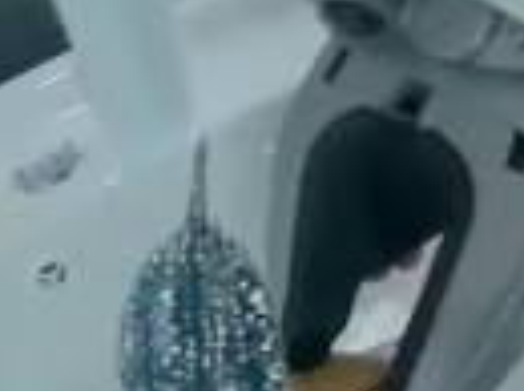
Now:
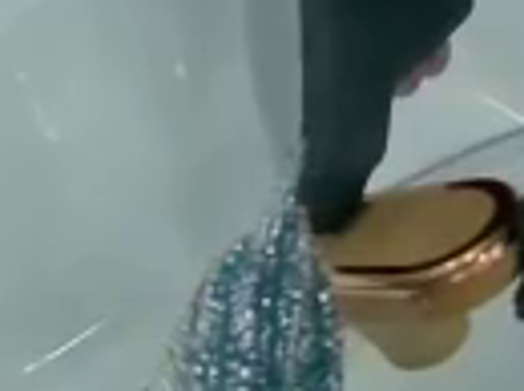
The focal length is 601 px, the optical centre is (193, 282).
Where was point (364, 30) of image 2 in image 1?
[336, 249]
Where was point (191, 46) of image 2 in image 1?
[262, 207]
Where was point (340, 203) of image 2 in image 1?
[311, 355]
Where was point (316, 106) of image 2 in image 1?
[297, 293]
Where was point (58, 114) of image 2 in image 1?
[154, 245]
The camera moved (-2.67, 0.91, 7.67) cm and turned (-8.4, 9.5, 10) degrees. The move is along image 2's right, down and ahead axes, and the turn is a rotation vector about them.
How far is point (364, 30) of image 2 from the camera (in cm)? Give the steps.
In image 1: (336, 249)
Lens distortion: too large to triangulate
Estimated depth: about 12.4 cm
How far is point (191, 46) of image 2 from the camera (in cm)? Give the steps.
In image 1: (262, 207)
Lens distortion: too large to triangulate
Estimated depth: about 24.1 cm
